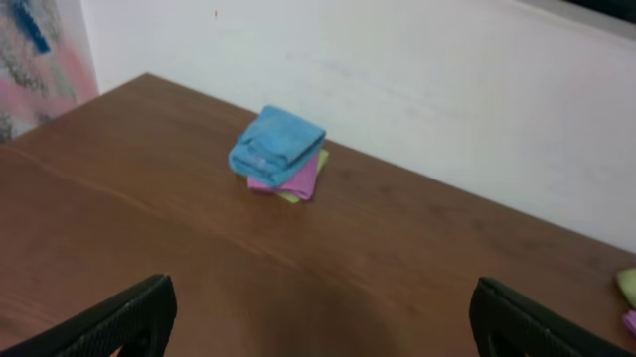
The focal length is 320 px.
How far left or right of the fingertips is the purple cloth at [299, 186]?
left by 3.5 cm

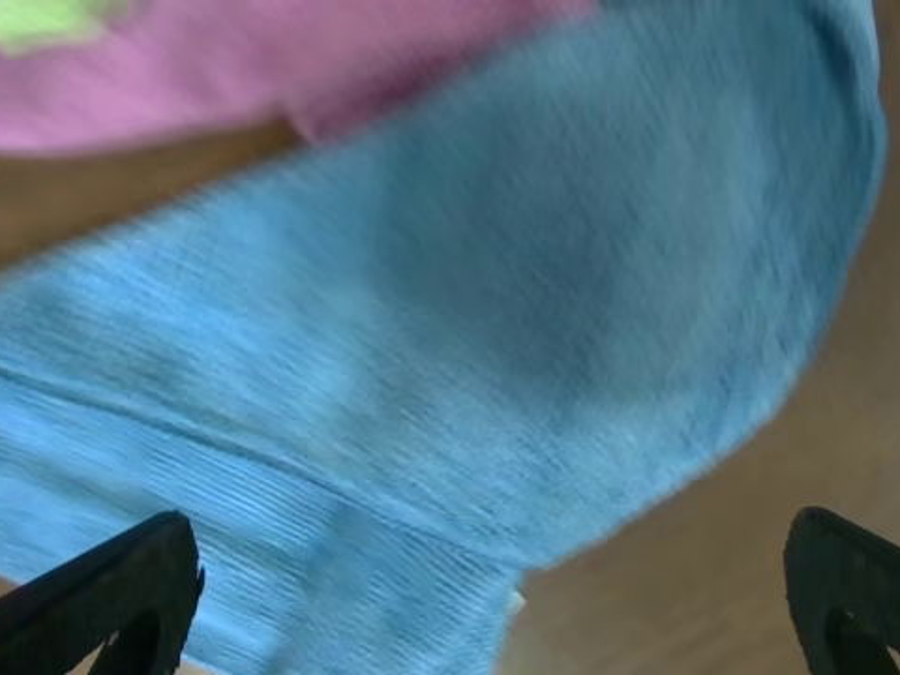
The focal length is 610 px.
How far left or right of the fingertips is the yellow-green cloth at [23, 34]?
left by 10.8 cm

